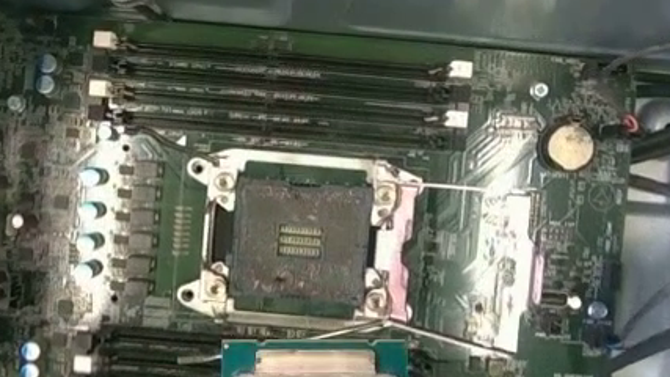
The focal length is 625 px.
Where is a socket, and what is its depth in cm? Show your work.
Pixel: (299, 231)
Edge pixels: (205, 232), (401, 249)
Span in pixels = sqrt((401 - 205)^2 + (249 - 232)^2) = 197 px
True span: about 8.5 cm
Depth = focal length * true span / span in pixels = 625 * 8.5 / 197 = 27.0 cm
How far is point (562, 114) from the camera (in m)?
0.275
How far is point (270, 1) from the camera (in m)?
0.240
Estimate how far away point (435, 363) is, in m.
0.268
